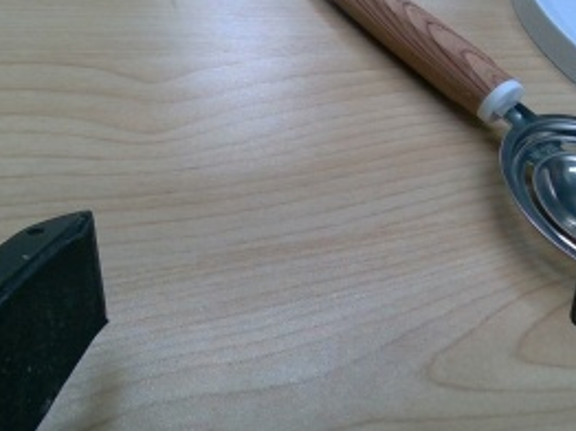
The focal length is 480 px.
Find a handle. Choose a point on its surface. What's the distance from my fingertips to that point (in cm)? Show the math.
Where the fingertips would meet: at (330, 228), depth ~ 11.2 cm
Handle: at (458, 69), depth ~ 17.4 cm
Forward = object depth - fingertip depth = 17.4 - 11.2 = 6.2 cm
Right of the fingertips ~ 5.2 cm
Down from the fingertips ~ -5.7 cm
Distance = sqrt(forward**2 + right**2 + down**2) = sqrt(6.2**2 + 5.2**2 + (-5.7)**2) = 9.9 cm
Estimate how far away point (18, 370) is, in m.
0.062
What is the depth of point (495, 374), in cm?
12.2
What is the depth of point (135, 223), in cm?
13.1
